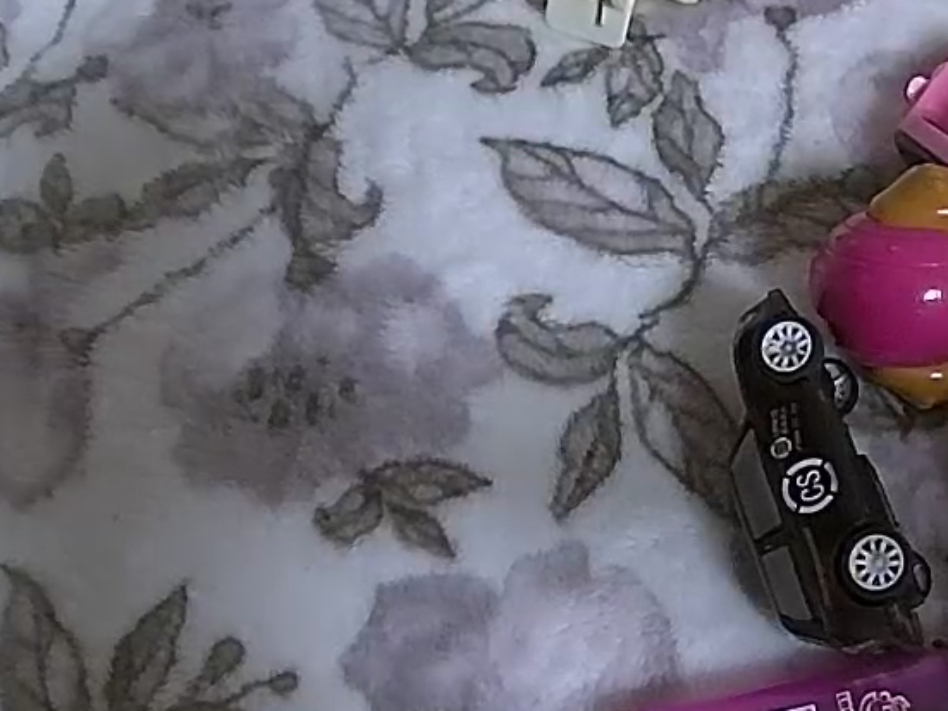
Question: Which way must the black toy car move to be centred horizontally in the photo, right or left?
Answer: left

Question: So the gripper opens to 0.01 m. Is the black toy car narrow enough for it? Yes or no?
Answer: no

